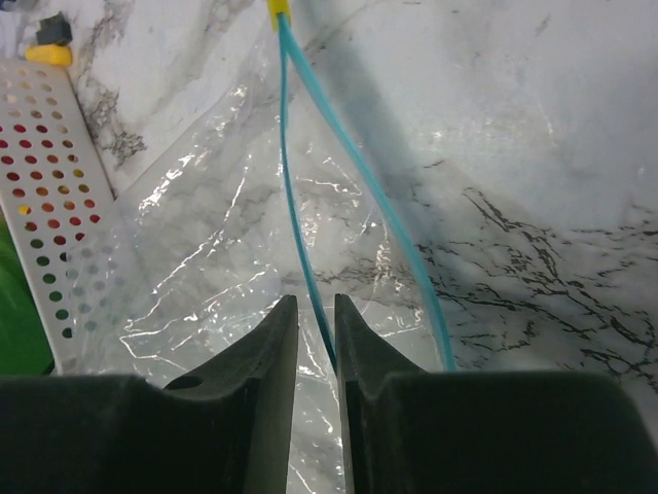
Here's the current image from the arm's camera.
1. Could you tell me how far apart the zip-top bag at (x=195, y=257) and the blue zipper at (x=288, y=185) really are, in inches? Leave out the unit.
4.7
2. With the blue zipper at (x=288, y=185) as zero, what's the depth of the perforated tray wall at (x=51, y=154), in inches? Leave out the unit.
5.4
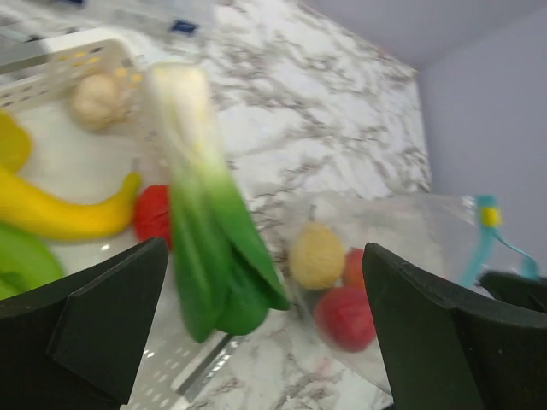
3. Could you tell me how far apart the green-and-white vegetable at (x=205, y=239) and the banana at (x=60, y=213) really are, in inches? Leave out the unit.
4.6
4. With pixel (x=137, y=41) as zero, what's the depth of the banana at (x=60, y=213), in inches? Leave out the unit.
-5.0
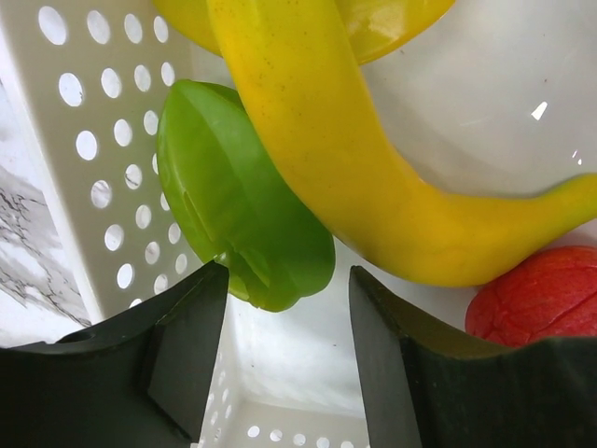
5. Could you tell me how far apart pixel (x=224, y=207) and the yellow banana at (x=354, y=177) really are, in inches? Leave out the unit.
2.0
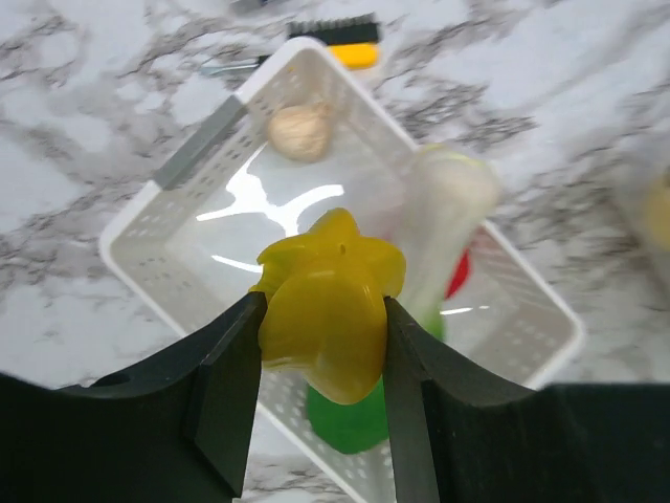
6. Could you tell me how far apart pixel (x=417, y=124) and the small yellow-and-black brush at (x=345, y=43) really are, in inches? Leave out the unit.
3.5
